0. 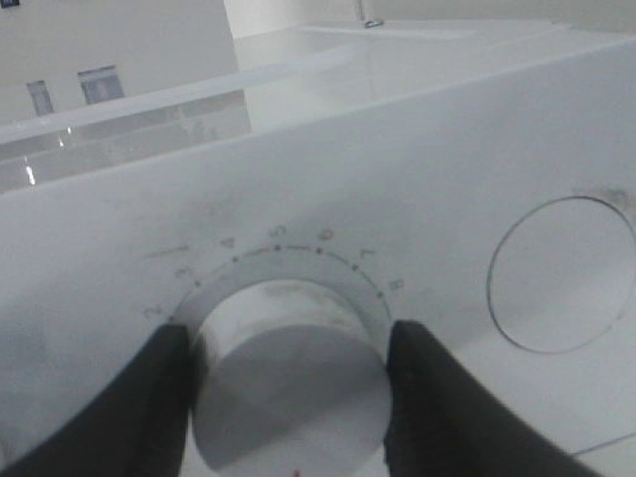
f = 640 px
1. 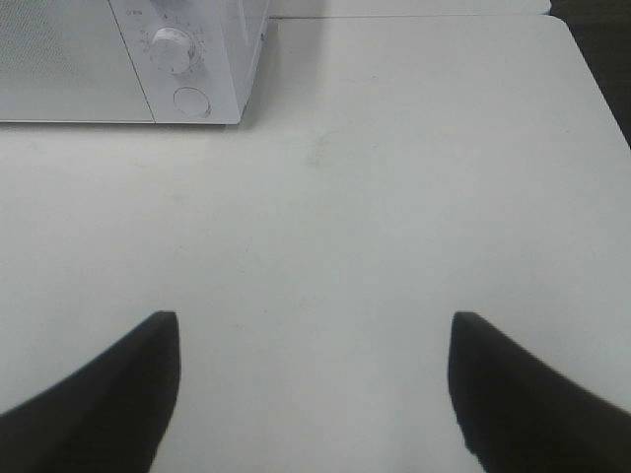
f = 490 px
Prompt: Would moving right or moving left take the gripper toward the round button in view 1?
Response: left

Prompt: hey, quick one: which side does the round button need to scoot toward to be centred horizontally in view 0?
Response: left

